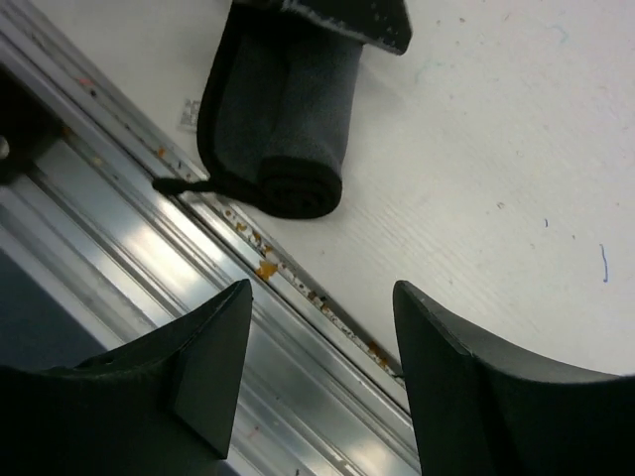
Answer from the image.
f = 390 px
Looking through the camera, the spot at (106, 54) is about 0.242 m away.
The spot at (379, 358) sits 0.235 m from the camera.
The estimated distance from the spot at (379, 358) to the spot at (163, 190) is 0.164 m.
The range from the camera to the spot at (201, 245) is 0.234 m.
